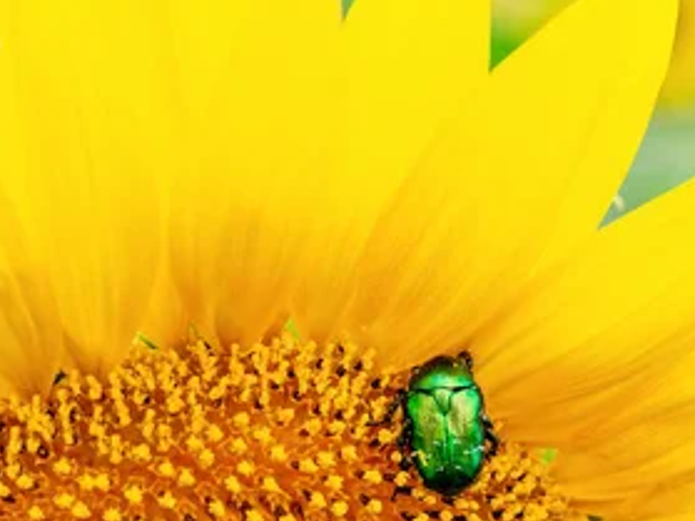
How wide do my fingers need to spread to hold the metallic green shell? 1.1 centimetres
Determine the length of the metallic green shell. 1.8 centimetres
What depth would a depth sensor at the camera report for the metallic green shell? 36.0 centimetres
